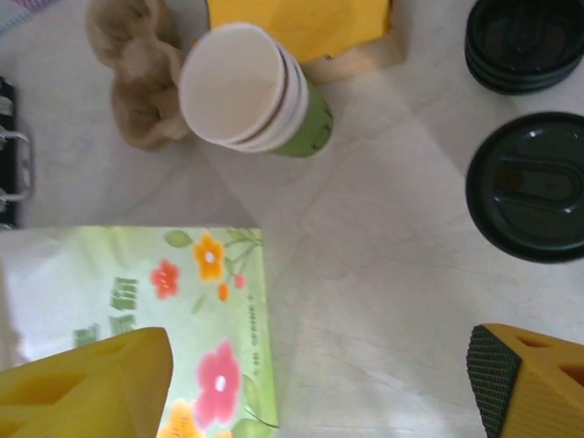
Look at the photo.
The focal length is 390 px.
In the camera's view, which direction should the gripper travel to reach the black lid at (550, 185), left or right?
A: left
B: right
B
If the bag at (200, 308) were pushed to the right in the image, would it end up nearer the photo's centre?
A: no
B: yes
B
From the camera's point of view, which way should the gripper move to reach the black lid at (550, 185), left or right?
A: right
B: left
A
